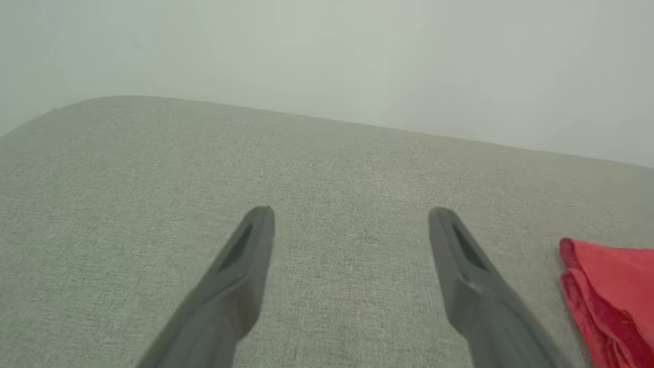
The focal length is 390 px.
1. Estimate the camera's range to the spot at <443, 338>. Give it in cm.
I'd say 20.9 centimeters.
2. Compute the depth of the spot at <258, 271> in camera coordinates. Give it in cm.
8.8 centimeters.
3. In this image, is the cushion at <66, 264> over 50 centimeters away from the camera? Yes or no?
no
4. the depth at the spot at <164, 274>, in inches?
Roughly 9.1 inches.
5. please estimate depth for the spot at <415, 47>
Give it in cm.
60.8 centimeters.
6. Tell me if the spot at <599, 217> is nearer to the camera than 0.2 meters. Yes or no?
no
